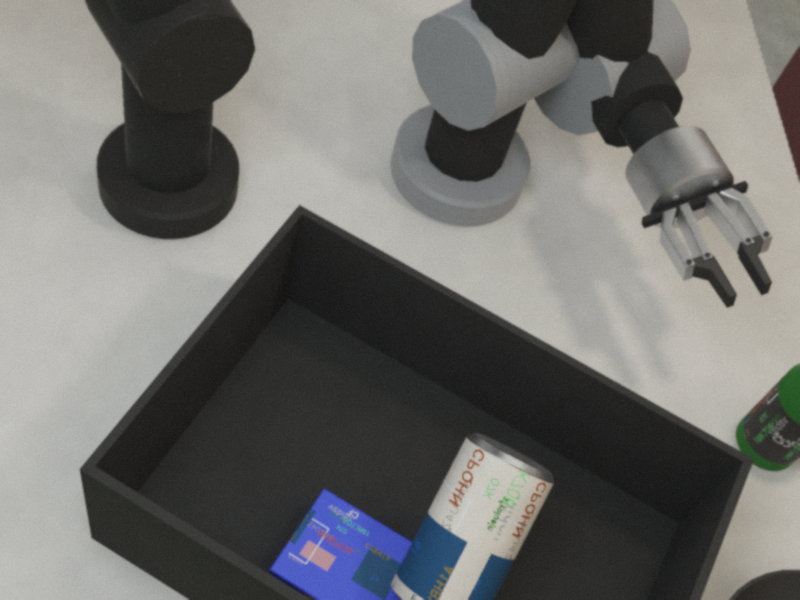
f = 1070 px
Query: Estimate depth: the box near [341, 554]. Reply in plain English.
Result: The depth is 29.9 inches.
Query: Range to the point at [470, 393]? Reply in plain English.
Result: The point at [470, 393] sits about 34.2 inches away.
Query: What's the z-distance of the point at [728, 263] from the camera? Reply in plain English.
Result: About 39.9 inches.
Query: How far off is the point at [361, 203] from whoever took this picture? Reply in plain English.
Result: The depth is 38.4 inches.
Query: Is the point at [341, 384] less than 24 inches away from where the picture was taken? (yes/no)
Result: No
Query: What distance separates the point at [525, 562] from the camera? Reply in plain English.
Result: 31.9 inches or so.
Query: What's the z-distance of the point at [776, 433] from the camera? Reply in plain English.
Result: I'd say 33.7 inches.
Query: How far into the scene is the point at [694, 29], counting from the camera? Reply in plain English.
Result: 47.0 inches or so.
